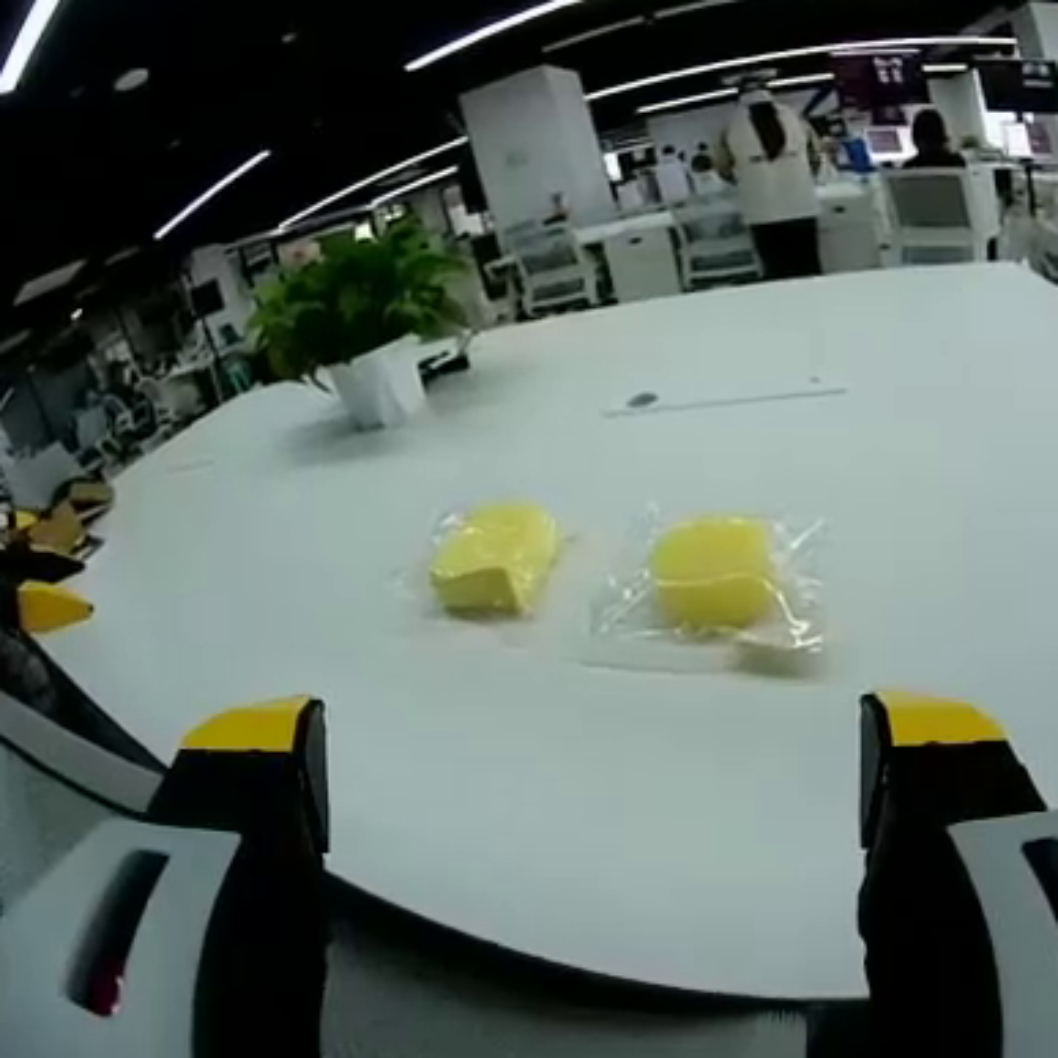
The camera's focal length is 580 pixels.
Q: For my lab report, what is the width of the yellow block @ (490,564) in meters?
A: 0.093 metres.
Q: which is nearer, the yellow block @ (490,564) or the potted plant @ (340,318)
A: The yellow block.
